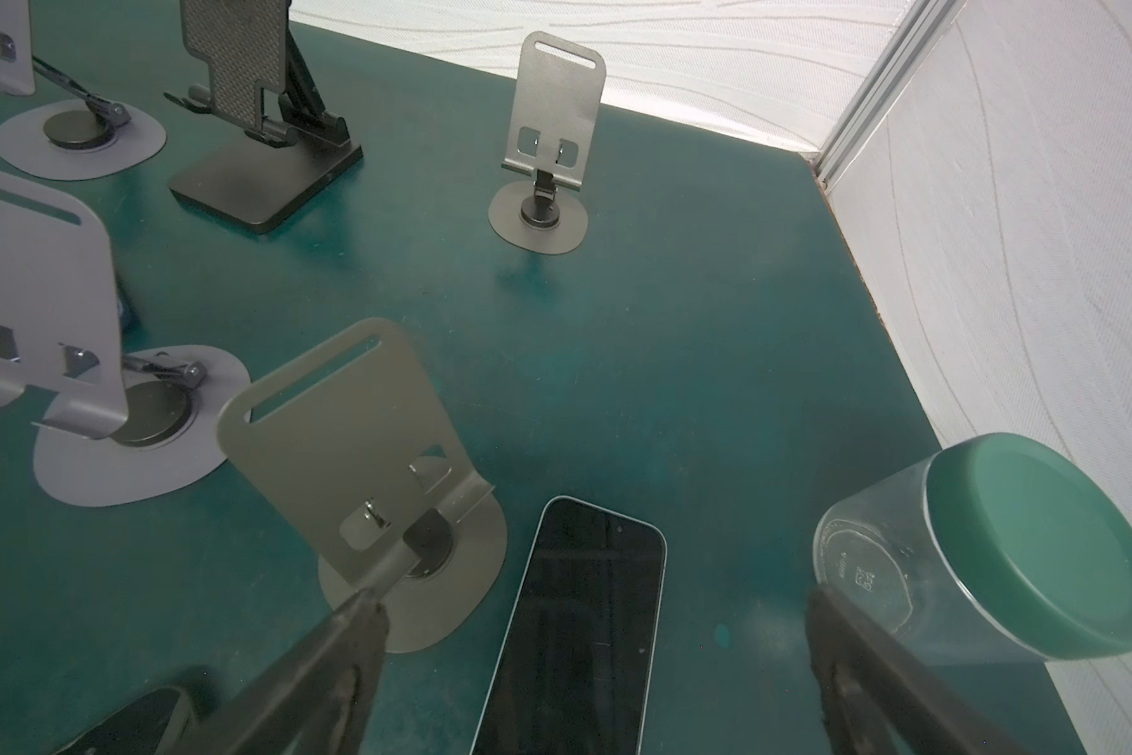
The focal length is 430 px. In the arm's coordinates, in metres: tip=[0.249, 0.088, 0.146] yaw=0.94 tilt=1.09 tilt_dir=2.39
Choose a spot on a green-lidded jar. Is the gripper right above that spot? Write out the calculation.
Green-lidded jar: pixel (988, 553)
Where the gripper would land: (528, 653)
Gap right in the image: about 0.165 m
Gap up in the image: about 0.025 m
Image right, in the arm's axes = (cos(yaw), sin(yaw)) = (cos(0.94), sin(0.94)) = (0.590, 0.808)
Image up, in the arm's axes = (-sin(yaw), cos(yaw)) = (-0.808, 0.590)
Move = gap right * image right + gap up * image up = 0.165 * (0.590, 0.808) + 0.025 * (-0.808, 0.590) = (0.077, 0.148) m
Goal = tip + move = (0.249, 0.088) + (0.077, 0.148) = (0.326, 0.236) m
Length of the move = sqrt(0.077^2 + 0.148^2) = 0.167 m
Lined up (within 0.02 m)? 0.167 >= 0.02, so no
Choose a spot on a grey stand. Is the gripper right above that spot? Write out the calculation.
Grey stand: pixel (354, 458)
Where the gripper would land: (528, 653)
Gap right in the image: about -0.071 m
Gap up in the image: about 0.048 m
Image right, in the arm's axes = (cos(yaw), sin(yaw)) = (cos(0.94), sin(0.94)) = (0.590, 0.808)
Image up, in the arm's axes = (-sin(yaw), cos(yaw)) = (-0.808, 0.590)
Move = gap right * image right + gap up * image up = -0.071 * (0.590, 0.808) + 0.048 * (-0.808, 0.590) = (-0.081, -0.029) m
Goal = tip + move = (0.249, 0.088) + (-0.081, -0.029) = (0.168, 0.059) m
Length of the move = sqrt((-0.081)^2 + (-0.029)^2) = 0.086 m
Lined up (within 0.02 m)? 0.086 >= 0.02, so no
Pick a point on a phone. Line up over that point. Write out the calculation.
Phone: pixel (565, 704)
Where the gripper would land: (528, 653)
Gap right in the image: about 0.018 m
Gap up in the image: about -0.018 m
Image right, in the arm's axes = (cos(yaw), sin(yaw)) = (cos(0.94), sin(0.94)) = (0.590, 0.808)
Image up, in the arm's axes = (-sin(yaw), cos(yaw)) = (-0.808, 0.590)
Move = gap right * image right + gap up * image up = 0.018 * (0.590, 0.808) + (-0.018) * (-0.808, 0.590) = (0.025, 0.004) m
Goal = tip + move = (0.249, 0.088) + (0.025, 0.004) = (0.274, 0.092) m
Length of the move = sqrt(0.025^2 + 0.004^2) = 0.025 m
Already lined up (within 0.02 m)? 0.025 >= 0.02, so no
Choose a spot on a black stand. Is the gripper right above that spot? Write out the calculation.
Black stand: pixel (256, 178)
Where the gripper would land: (528, 653)
Gap right in the image: about -0.217 m
Gap up in the image: about 0.272 m
Image right, in the arm's axes = (cos(yaw), sin(yaw)) = (cos(0.94), sin(0.94)) = (0.590, 0.808)
Image up, in the arm's axes = (-sin(yaw), cos(yaw)) = (-0.808, 0.590)
Move = gap right * image right + gap up * image up = -0.217 * (0.590, 0.808) + 0.272 * (-0.808, 0.590) = (-0.348, -0.015) m
Goal = tip + move = (0.249, 0.088) + (-0.348, -0.015) = (-0.099, 0.073) m
Length of the move = sqrt((-0.348)^2 + (-0.015)^2) = 0.348 m
Lined up (within 0.02 m)? 0.348 >= 0.02, so no
